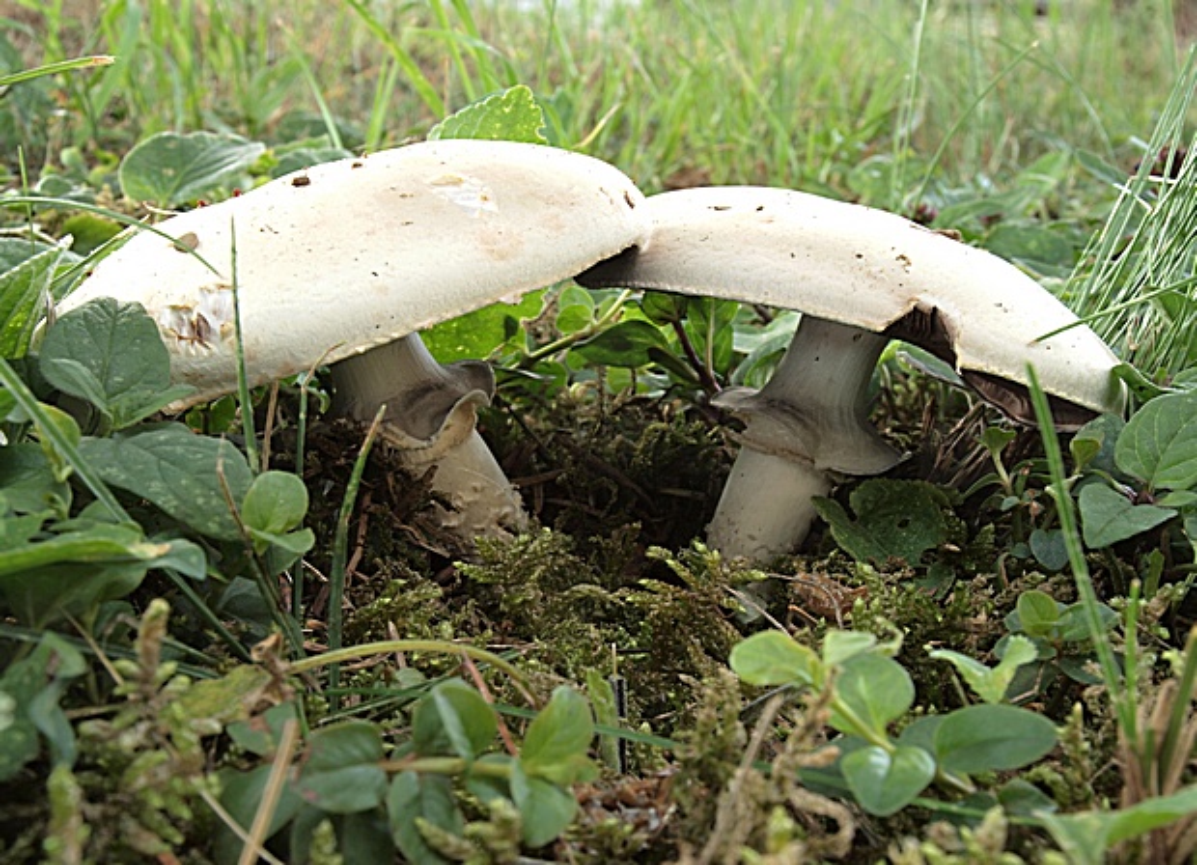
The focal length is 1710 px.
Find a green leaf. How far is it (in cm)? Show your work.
Position in the image: (176, 474)
Endpoints: (83, 439), (242, 499)
Apparent size = sqrt((242 - 83)^2 + (499 - 439)^2) = 170 px
Physical size: about 2.5 cm
Depth = focal length * physical size / apparent size = 1710 * 2.5 / 170 = 25.1 cm
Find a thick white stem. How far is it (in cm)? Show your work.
Position in the image: (800, 439)
Endpoints: (740, 555), (858, 329)
Apparent size = sqrt((858 - 740)^2 + (555 - 329)^2) = 255 px
Physical size: about 5.2 cm
Depth = focal length * physical size / apparent size = 1710 * 5.2 / 255 = 34.9 cm
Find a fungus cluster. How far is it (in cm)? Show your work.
Position in the image: (599, 234)
Endpoints: (105, 265), (1109, 358)
Apparent size = sqrt((1109 - 105)^2 + (358 - 265)^2) = 1008 px
Physical size: about 18.0 cm
Depth = focal length * physical size / apparent size = 1710 * 18.0 / 1008 = 30.5 cm
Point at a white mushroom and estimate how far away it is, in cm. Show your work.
Position in the image: (377, 286)
Endpoints: (64, 304), (643, 234)
Apparent size = sqrt((643 - 64)^2 + (304 - 234)^2) = 583 px
Physical size: about 10.2 cm
Depth = focal length * physical size / apparent size = 1710 * 10.2 / 583 = 29.9 cm
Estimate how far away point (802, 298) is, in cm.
30.0
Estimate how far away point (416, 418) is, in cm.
34.3
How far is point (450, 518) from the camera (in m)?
0.355
